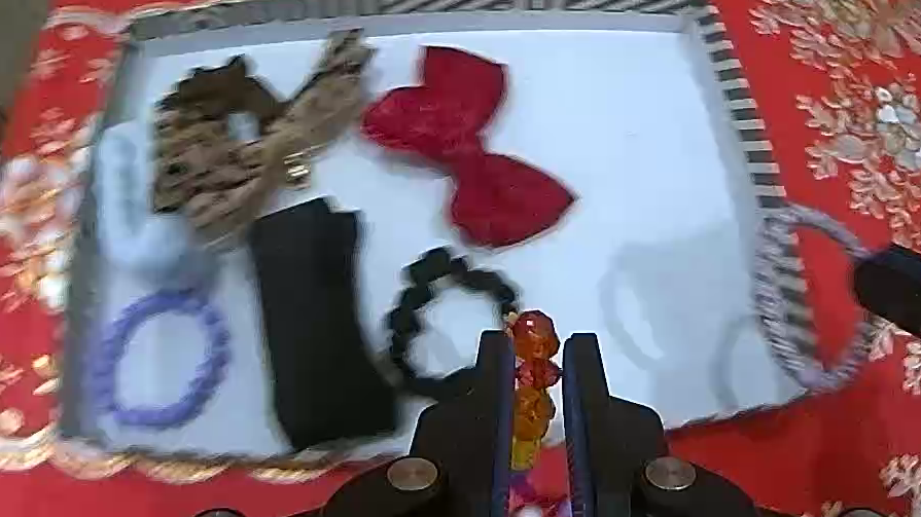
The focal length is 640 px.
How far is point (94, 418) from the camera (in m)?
0.223
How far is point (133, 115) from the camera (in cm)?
29.5
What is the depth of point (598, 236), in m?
0.302
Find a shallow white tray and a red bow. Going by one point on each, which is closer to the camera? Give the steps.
Shallow white tray: pixel (630, 99), depth ≈ 34.0 cm
Red bow: pixel (503, 201), depth ≈ 28.9 cm
Depths: 28.9 < 34.0
Answer: red bow
